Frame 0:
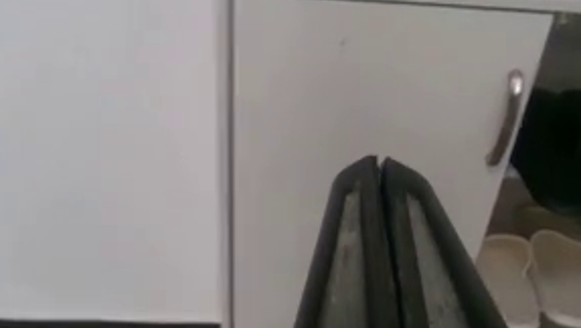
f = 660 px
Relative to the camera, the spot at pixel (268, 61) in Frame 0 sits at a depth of 33.6cm.
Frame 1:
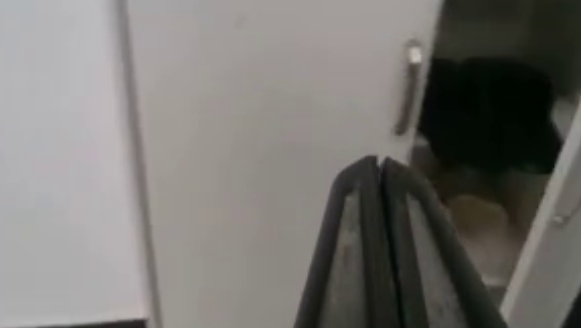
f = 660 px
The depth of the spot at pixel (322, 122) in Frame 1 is 40.9cm.
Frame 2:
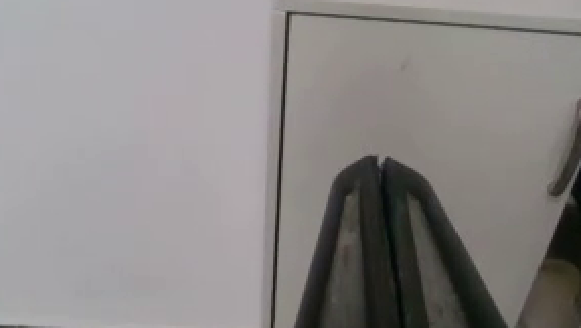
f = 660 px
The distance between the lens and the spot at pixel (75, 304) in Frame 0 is 70.4cm.
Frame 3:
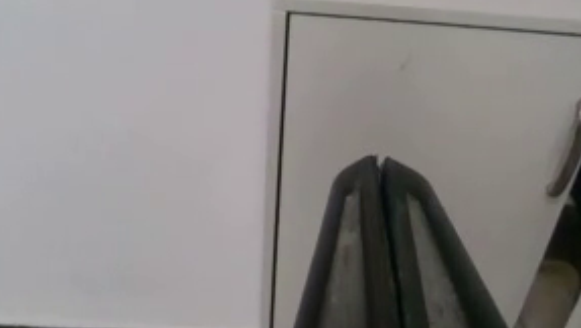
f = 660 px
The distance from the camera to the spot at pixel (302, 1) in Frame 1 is 36.3cm.
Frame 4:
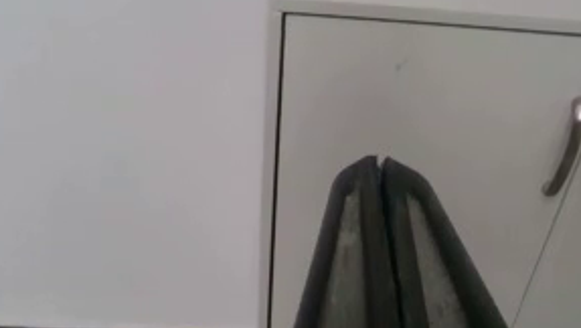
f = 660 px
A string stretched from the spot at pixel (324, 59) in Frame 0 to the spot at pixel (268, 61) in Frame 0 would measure 2.8cm.
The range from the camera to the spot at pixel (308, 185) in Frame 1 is 44.4cm.
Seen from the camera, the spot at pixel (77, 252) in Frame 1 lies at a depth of 72.2cm.
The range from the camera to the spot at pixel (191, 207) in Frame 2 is 60.9cm.
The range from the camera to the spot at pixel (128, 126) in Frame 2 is 56.1cm.
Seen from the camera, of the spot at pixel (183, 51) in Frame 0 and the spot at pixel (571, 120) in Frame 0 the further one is the spot at pixel (183, 51) in Frame 0.
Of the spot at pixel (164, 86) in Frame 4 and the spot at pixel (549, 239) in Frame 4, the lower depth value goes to the spot at pixel (549, 239) in Frame 4.
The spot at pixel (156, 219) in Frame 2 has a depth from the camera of 61.7cm.
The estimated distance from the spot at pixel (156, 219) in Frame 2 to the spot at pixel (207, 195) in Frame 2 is 5.6cm.
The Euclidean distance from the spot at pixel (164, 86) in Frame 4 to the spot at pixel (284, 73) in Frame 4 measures 24.3cm.
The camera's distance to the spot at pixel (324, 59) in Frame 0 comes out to 33.8cm.
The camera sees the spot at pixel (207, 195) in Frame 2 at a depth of 60.0cm.
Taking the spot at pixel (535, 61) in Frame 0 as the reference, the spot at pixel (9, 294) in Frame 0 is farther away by 34.9cm.
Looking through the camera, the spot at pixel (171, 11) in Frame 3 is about 50.3cm away.
